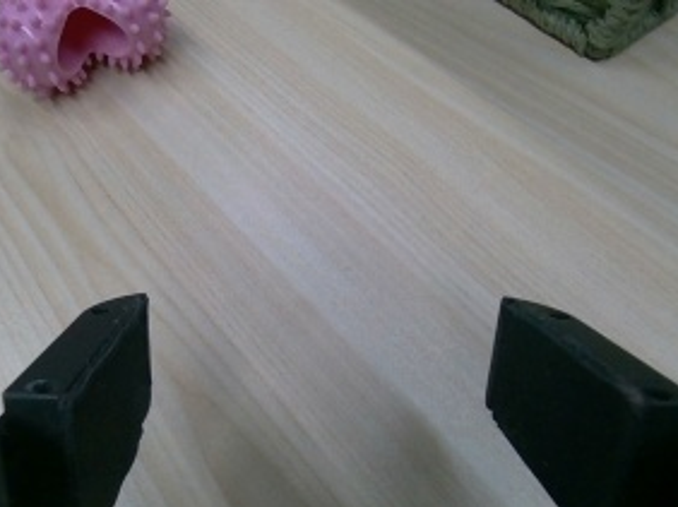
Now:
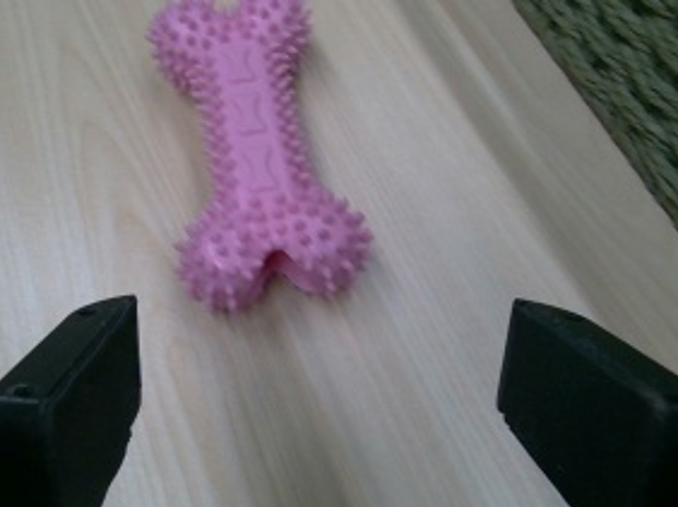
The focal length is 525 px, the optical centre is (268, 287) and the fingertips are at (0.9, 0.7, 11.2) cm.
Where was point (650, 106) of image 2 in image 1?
out of view
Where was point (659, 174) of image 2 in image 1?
out of view
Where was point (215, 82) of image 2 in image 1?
out of view
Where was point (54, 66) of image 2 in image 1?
out of view
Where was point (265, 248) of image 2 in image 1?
[66, 3]
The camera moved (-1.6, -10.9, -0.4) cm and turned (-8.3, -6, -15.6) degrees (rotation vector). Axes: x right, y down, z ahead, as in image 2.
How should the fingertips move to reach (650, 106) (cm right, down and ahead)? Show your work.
Match in image 1: out of view, so can't triangulate
Estimated depth ~ 17.1 cm
Right of the camera ~ 12.6 cm
Down from the camera ~ -6.0 cm
Offset = (right, down, depth) - fingertips = (12.6, -6.0, 17.1) - (0.9, 0.7, 11.2) = (11.7, -6.7, 5.9) cm
Between the fingers? no
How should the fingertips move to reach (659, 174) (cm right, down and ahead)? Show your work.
Match in image 1: out of view, so can't triangulate
Estimated depth ~ 17.5 cm
Right of the camera ~ 13.2 cm
Down from the camera ~ -3.8 cm
Offset = (right, down, depth) - fingertips = (13.2, -3.8, 17.5) - (0.9, 0.7, 11.2) = (12.3, -4.5, 6.3) cm
Between the fingers? no
